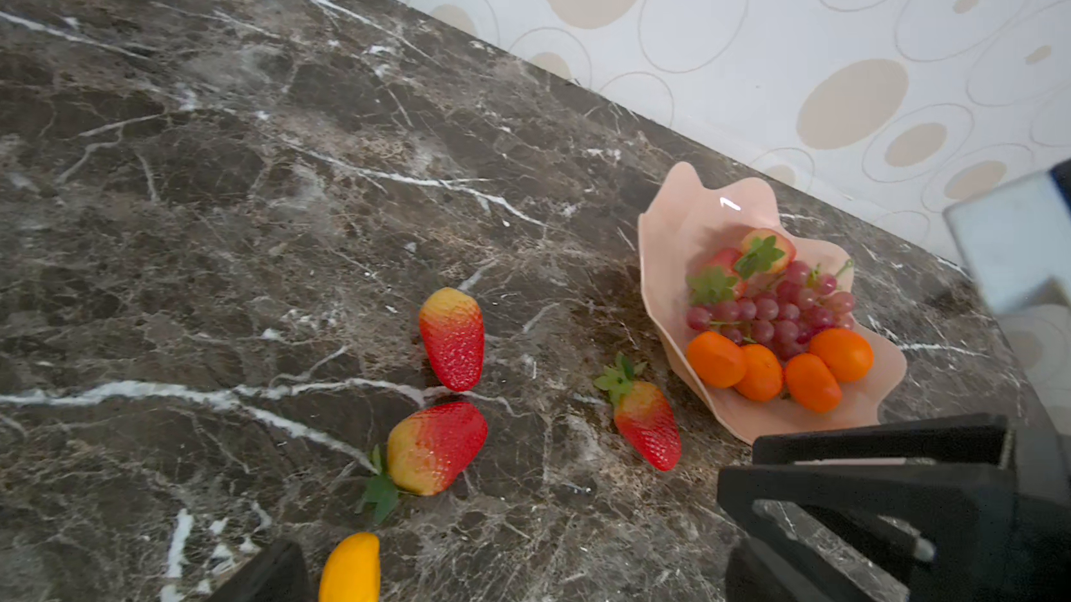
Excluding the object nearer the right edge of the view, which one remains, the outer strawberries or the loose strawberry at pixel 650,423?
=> the outer strawberries
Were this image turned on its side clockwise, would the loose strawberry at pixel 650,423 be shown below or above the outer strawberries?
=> below
